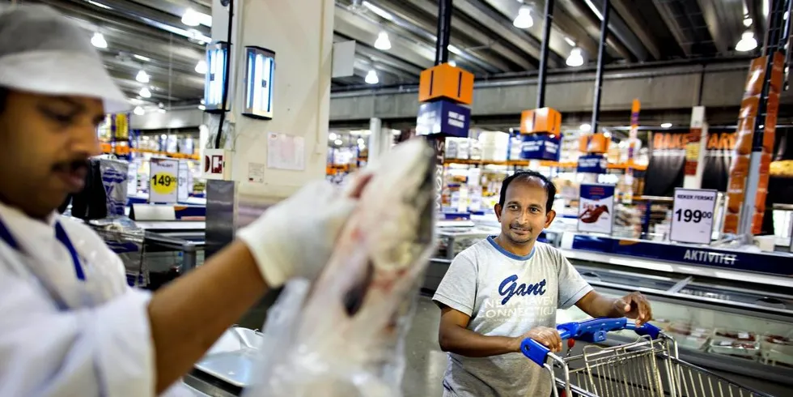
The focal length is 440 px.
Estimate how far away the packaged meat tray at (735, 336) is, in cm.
368.4
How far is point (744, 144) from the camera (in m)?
6.613
